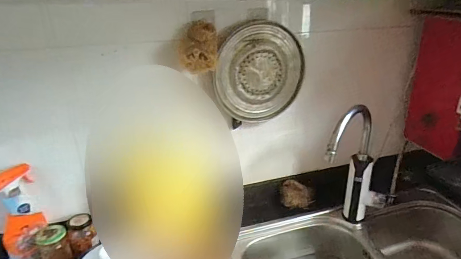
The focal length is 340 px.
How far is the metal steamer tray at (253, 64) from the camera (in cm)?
88.7
